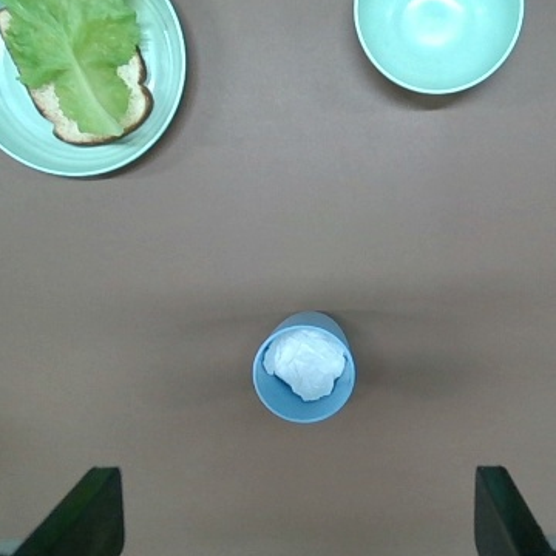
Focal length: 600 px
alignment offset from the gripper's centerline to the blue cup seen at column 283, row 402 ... 3.6 centimetres left and 8.9 centimetres down.
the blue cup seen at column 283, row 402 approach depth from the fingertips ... 32.3 centimetres.
